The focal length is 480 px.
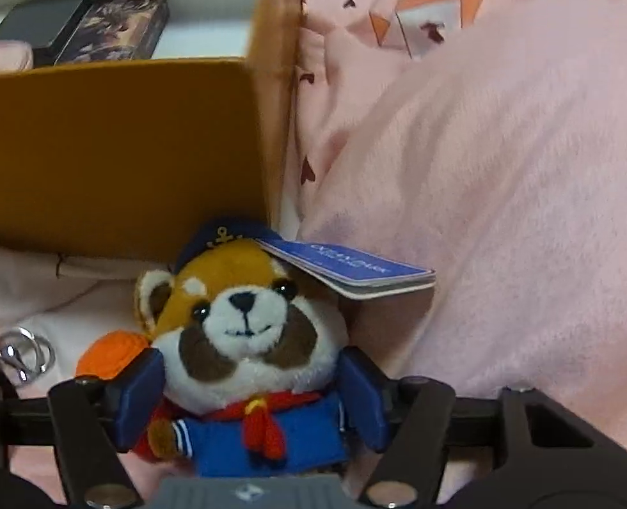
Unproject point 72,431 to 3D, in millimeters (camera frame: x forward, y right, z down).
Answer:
(70, -40, 31)

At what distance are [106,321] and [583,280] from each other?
7.99 inches

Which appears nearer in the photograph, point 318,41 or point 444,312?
point 444,312

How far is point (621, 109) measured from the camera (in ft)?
0.411

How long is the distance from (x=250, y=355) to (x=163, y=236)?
8.5cm

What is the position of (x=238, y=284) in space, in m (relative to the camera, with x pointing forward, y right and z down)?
(0.143, -0.022, 0.009)

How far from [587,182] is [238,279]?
4.26 inches

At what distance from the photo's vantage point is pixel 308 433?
0.128 meters

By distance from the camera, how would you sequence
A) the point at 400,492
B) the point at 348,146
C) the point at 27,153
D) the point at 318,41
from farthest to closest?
the point at 318,41, the point at 348,146, the point at 27,153, the point at 400,492

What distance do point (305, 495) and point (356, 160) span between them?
6.37 inches

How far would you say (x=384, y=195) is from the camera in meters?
0.182

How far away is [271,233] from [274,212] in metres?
0.018

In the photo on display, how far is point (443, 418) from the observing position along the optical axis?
8.3cm

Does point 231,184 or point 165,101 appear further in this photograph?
point 231,184

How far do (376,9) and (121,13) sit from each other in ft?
0.582

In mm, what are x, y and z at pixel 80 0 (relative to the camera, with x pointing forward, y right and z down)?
(287, -168, -190)

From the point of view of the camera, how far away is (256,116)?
0.136 meters

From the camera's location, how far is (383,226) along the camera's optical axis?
179 mm

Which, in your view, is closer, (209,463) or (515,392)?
(515,392)

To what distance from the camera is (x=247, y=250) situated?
5.97 inches

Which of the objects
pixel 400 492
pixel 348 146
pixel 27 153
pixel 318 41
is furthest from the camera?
pixel 318 41

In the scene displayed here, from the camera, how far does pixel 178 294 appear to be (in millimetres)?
145

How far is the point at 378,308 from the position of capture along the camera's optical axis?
0.169 metres
